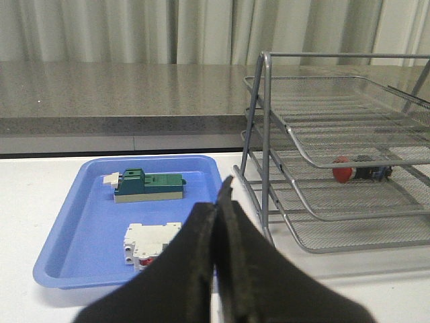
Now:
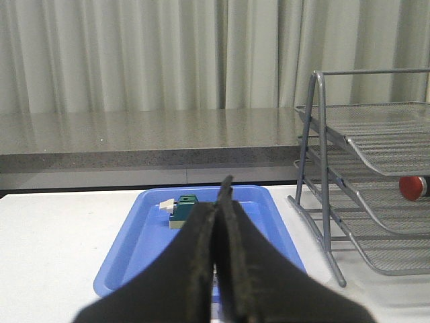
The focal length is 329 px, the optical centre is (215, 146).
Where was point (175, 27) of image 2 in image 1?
out of view
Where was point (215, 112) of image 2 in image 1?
[165, 67]
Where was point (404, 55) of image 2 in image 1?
[354, 16]
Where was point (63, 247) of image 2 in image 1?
[0, 225]
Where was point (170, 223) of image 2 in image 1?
[115, 197]
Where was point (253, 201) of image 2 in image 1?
[200, 171]
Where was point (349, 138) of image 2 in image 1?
[289, 128]
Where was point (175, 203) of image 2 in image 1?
[119, 177]
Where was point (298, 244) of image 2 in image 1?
hidden
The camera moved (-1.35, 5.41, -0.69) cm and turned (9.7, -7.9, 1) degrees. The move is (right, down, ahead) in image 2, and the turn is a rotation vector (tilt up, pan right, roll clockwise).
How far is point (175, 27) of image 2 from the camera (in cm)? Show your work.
In image 1: out of view, so can't triangulate
Depth by eye ≈ 123.8 cm
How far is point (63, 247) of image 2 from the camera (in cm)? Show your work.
In image 1: (0, 225)
Lens distortion: small
Without the rotation = (0, 225) rotated by (-9.7, 7.9, -1) degrees = (52, 282)
Disparity in y = 282 - 247 = 35 px
Pixels from centre = 282 - 146 = 136 px
Depth = (focal length * move down - pixels from centre * move ahead) / disparity = (329 * 5.41 - 136 * (-0.69)) / 35 = (1779.89 - (-93.84)) / 35 = 1873.73 / 35 = 53.5 cm
